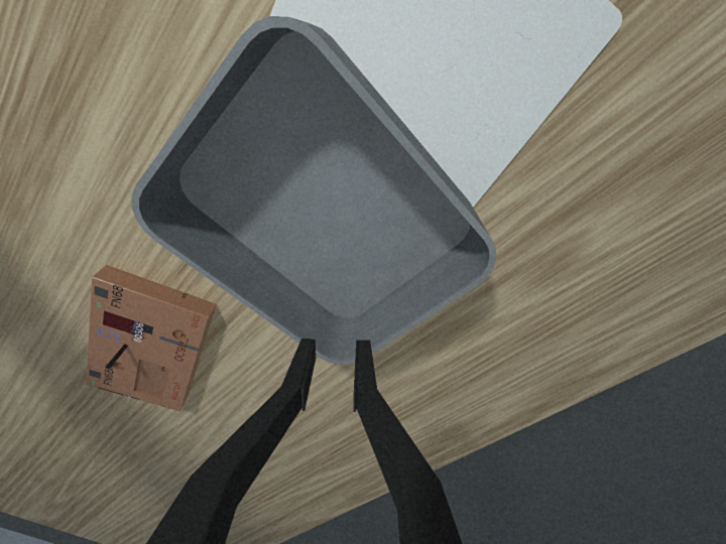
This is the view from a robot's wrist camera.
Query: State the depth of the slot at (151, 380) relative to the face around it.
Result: around 0.004 m
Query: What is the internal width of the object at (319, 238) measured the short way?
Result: around 0.185 m
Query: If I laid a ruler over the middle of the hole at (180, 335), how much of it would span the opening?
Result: around 0.018 m
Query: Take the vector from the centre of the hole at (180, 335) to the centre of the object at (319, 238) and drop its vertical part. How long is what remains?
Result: around 0.234 m
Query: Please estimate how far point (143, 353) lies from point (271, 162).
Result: around 0.288 m
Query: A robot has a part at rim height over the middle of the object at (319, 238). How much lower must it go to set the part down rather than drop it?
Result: around 0.066 m
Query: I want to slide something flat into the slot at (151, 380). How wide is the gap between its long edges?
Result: around 0.036 m
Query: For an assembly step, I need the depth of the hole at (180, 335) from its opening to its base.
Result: around 0.004 m
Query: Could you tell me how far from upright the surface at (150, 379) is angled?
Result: around 90 degrees
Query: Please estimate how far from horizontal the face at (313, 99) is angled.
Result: around 0 degrees
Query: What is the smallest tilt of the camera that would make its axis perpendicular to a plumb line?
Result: around 57 degrees
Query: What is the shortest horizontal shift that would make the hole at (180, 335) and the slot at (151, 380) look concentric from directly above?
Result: around 0.099 m
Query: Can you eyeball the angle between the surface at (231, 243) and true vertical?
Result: around 0 degrees
